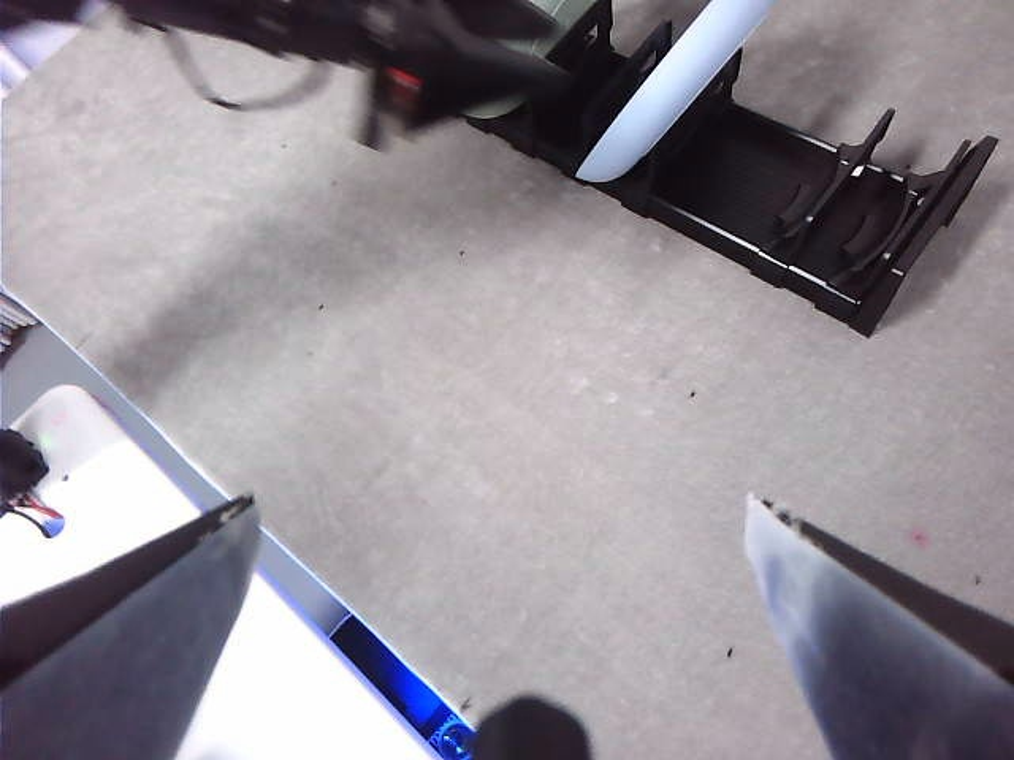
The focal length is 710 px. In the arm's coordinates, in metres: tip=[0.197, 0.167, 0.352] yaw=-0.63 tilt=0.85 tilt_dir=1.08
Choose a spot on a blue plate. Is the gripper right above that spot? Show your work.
Blue plate: pixel (675, 72)
Where the gripper would land: (601, 669)
Offset right in the image ≈ 0.059 m
Offset up in the image ≈ 0.278 m
Image right, in the arm's axes = (cos(yaw), sin(yaw)) = (cos(-0.63), sin(-0.63)) = (0.808, -0.589)
Image up, in the arm's axes = (-sin(yaw), cos(yaw)) = (0.589, 0.808)
Move = offset right × image right + offset up × image up = 0.059 × (0.808, -0.589) + 0.278 × (0.589, 0.808) = (0.211, 0.190) m
Goal = tip + move = (0.197, 0.167) + (0.211, 0.190) = (0.408, 0.357) m
Distance to move = √(0.211² + 0.190²) = 0.284 m
Lined up (within 0.02 m)? 0.284 ≥ 0.02, so no
